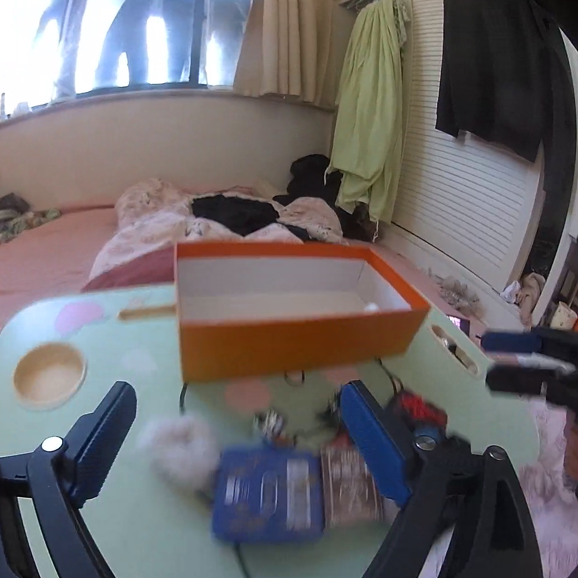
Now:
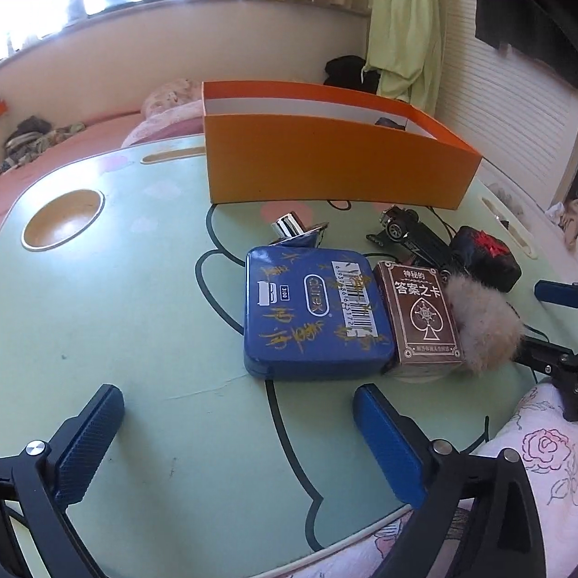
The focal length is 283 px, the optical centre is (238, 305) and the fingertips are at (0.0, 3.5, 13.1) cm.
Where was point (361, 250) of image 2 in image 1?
[308, 431]
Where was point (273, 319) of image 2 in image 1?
[233, 515]
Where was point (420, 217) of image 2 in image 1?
[366, 386]
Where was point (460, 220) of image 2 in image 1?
[405, 365]
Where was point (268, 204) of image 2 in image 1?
[232, 384]
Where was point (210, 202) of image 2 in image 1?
[182, 381]
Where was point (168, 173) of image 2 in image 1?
[143, 339]
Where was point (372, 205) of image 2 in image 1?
[324, 374]
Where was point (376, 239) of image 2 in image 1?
[322, 417]
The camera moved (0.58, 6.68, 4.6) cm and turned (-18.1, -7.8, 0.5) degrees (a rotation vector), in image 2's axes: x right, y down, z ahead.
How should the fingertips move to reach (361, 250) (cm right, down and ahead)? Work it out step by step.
In image 1: (308, 431)
Lens distortion: too large to triangulate
Estimated depth ≈ 17.0 cm
Right of the camera ≈ 8.0 cm
Down from the camera ≈ -3.6 cm
Offset = (right, down, depth) - fingertips = (8.0, -3.6, 17.0) - (0.0, 3.5, 13.1) = (8.0, -7.1, 3.9) cm
If I closed now, would that point be between the fingertips? no
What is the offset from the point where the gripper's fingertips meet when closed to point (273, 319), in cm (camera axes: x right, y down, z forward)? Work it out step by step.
In image 1: (233, 515)
Lens distortion: too large to triangulate
Estimated depth ≈ 11.4 cm
Right of the camera = (x - centre x) · depth / focal length = (273 - 238) · 11.4 / 283 = 1.4 cm
Down from the camera = (y - centre y) · depth / focal length = (319 - 305) · 11.4 / 283 = 0.6 cm
Offset = (right, down, depth) - fingertips = (1.4, 0.6, 11.4) - (0.0, 3.5, 13.1) = (1.4, -2.9, -1.7) cm
If I closed now, would that point be between the fingertips? no
